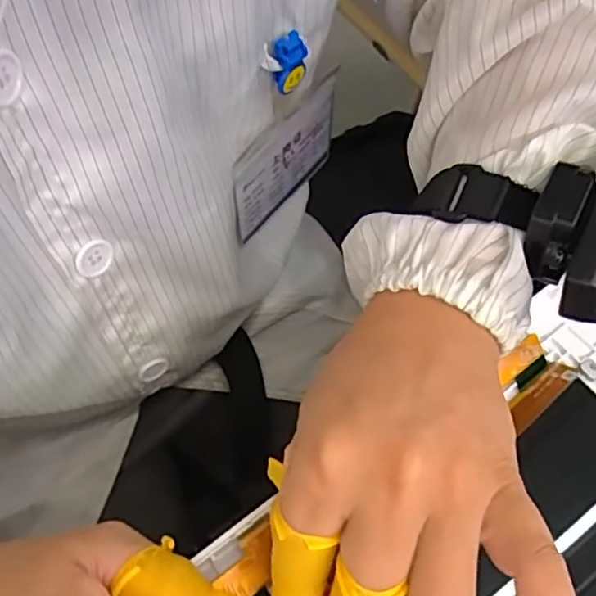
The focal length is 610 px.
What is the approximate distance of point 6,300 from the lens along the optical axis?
0.28 metres

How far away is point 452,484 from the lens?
0.19 metres

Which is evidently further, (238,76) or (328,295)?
(328,295)

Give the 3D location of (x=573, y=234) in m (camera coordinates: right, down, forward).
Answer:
(0.101, -0.023, 0.226)

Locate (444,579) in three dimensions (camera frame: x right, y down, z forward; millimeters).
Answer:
(43, 83, 180)

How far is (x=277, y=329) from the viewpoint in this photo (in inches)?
20.14

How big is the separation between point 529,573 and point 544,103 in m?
0.18

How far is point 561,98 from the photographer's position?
249 mm

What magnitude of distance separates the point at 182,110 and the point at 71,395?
0.551 ft

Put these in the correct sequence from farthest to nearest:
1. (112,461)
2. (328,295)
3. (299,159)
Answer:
(328,295), (112,461), (299,159)

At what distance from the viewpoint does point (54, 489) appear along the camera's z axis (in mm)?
410

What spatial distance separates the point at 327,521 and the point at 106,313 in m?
0.18

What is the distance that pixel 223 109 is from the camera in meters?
0.30

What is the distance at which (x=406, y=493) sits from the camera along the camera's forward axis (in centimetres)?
18.7

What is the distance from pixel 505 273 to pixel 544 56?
10.5 cm

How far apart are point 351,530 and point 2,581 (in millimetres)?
120

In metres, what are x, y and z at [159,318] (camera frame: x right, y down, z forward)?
(-0.078, 0.011, 0.345)

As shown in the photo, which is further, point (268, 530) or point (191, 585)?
point (268, 530)

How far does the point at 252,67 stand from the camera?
0.30 metres

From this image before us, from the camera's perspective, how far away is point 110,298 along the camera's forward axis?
0.32m

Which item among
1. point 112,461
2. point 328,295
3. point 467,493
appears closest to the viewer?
point 467,493

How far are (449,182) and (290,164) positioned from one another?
14.6 cm

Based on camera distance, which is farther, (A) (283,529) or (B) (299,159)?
(B) (299,159)
